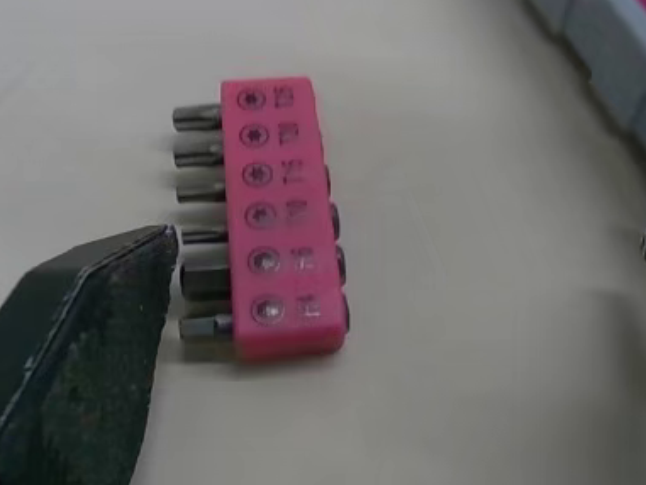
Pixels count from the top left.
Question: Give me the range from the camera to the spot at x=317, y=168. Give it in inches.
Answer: Approx. 4.1 in

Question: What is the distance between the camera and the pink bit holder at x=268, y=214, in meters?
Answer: Approx. 0.100 m

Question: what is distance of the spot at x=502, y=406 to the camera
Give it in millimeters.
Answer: Approx. 94 mm

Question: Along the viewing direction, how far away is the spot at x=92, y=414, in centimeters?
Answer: Approx. 7.2 cm

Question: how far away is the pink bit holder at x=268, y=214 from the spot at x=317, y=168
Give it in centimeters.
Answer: Approx. 1.1 cm

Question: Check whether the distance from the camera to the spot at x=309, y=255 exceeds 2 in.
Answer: Yes

